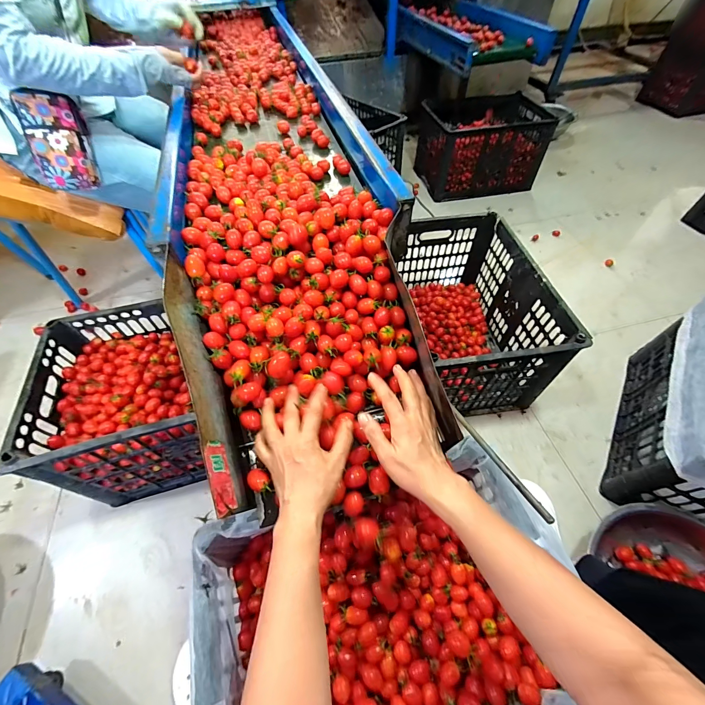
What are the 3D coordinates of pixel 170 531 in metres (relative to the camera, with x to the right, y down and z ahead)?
(-0.412, 0.405, 0.720)

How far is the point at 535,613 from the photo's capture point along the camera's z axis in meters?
0.282

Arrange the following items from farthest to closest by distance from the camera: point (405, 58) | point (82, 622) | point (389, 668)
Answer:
point (405, 58)
point (82, 622)
point (389, 668)

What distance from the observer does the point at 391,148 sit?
4.276 ft

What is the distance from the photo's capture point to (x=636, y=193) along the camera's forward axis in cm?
137.8

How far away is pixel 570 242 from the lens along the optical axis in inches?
45.21

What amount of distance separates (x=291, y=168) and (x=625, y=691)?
0.739m

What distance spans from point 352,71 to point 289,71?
0.782m

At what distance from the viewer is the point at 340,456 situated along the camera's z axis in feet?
1.217

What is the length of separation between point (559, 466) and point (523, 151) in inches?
45.95

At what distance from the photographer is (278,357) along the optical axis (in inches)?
16.36

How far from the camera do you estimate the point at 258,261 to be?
44.8cm

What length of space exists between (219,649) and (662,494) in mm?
837

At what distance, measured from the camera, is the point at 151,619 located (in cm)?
61.0

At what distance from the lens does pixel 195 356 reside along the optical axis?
0.394 meters

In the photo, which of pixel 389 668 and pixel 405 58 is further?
pixel 405 58

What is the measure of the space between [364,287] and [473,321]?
0.601 metres

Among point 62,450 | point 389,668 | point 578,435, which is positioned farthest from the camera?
point 578,435

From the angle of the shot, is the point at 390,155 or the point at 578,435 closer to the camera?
the point at 578,435

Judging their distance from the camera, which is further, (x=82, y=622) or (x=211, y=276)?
(x=82, y=622)

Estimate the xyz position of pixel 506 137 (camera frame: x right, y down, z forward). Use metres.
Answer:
(0.579, -0.810, 1.198)

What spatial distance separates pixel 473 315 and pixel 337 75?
132.9 centimetres

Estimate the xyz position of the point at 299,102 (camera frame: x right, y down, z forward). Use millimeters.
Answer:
(-124, -583, 741)
